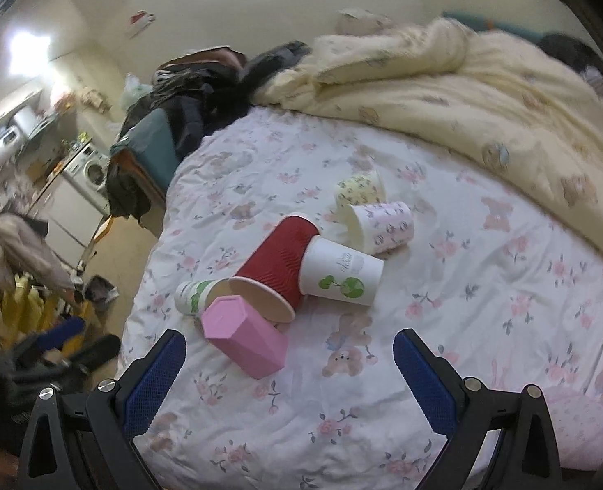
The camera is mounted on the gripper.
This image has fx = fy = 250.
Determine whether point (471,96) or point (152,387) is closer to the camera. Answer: point (152,387)
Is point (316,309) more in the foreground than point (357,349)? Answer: no
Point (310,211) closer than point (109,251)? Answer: yes
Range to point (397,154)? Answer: 40.9 cm
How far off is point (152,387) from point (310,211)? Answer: 36.2 cm
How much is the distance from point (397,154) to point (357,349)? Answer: 33.5 cm
